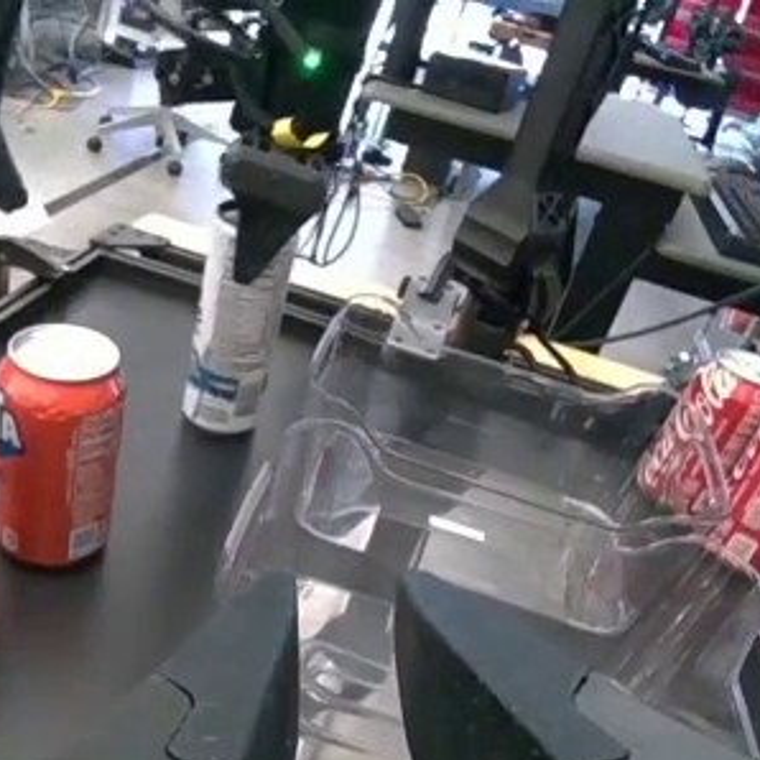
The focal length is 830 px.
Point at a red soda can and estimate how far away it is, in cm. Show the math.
Location: (735, 394)
Endpoints: (678, 403), (741, 451)
Size in pixels = √((741 - 678)² + (451 - 403)²) = 79 px
Physical size ≈ 5.9 cm
Depth = focal length × physical size / size in pixels = 830 × 5.9 / 79 = 62.0 cm
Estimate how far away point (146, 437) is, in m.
0.591
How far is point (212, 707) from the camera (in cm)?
6.8
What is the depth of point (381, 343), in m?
0.758
